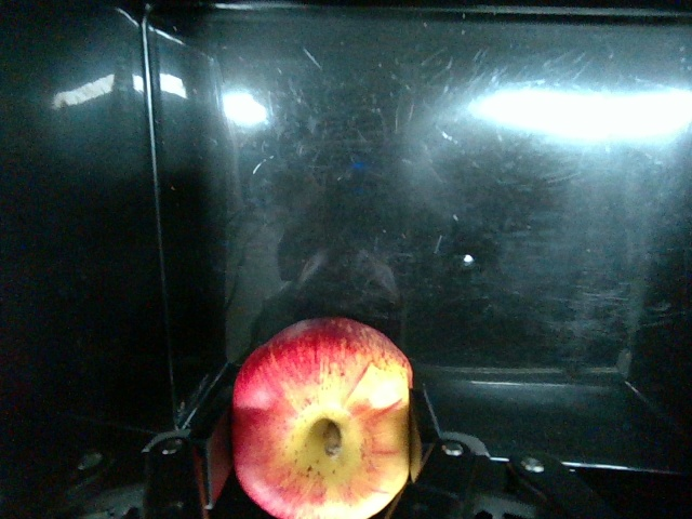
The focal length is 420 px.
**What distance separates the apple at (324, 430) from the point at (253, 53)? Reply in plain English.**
Around 15.8 centimetres.

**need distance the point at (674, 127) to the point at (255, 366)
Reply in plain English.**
About 19.7 centimetres.

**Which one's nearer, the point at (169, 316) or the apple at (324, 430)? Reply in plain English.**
The apple at (324, 430) is nearer.

